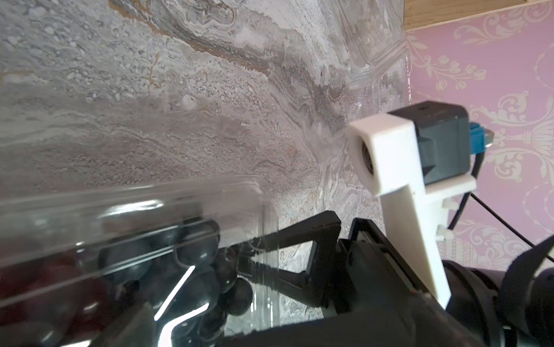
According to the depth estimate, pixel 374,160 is 11.5 cm from the camera.
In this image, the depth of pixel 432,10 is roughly 51.8 cm.
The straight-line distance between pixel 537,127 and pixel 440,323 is 67.7 cm.
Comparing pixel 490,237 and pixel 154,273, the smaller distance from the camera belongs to pixel 154,273.
